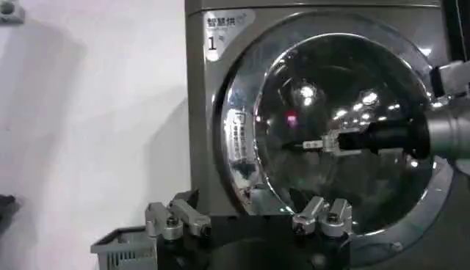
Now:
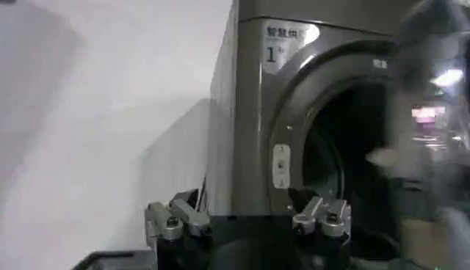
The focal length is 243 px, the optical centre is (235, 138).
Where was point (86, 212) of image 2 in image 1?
[106, 197]
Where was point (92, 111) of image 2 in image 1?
[99, 111]
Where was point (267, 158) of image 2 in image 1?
[216, 133]
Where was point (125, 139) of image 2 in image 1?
[131, 132]
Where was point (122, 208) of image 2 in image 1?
[136, 191]
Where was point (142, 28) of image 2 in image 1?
[133, 28]
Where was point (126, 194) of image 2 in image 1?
[138, 180]
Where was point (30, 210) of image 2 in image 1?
[63, 200]
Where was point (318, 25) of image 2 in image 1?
[255, 8]
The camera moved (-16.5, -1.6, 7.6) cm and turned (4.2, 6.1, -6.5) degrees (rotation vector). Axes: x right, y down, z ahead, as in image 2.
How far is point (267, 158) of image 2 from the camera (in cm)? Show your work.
In image 1: (216, 133)
Lens distortion: small
Without the rotation = (216, 133) rotated by (-4.2, -6.1, 6.5) degrees = (189, 147)
Shift in x = 189 - 267 = -78 px
Pixels from centre = 189 - 235 = -46 px
Depth = (focal length * move right - pixels from centre * move ahead) / shift = (243 * (-16.5) - (-46) * 7.6) / (-78) = (-4009.5 - (-349.6)) / (-78) = -3659.9 / (-78) = 46.9 cm
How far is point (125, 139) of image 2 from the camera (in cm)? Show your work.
In image 1: (131, 132)
Lens distortion: small
Without the rotation = (131, 132) rotated by (-4.2, -6.1, 6.5) degrees = (99, 136)
Shift in x = 99 - 125 = -26 px
Pixels from centre = 99 - 235 = -136 px
Depth = (focal length * move right - pixels from centre * move ahead) / shift = (243 * (-16.5) - (-136) * 7.6) / (-26) = (-4009.5 - (-1033.6)) / (-26) = -2975.9 / (-26) = 114.5 cm
